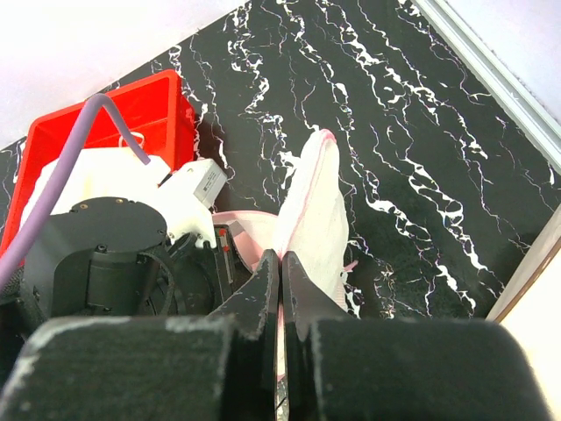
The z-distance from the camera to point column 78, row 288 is 186 mm.
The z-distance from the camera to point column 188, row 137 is 525 mm.
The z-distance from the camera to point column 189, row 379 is 34 mm.
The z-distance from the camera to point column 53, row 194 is 176 mm.
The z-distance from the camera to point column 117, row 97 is 533 mm.
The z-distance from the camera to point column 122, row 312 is 207 mm.
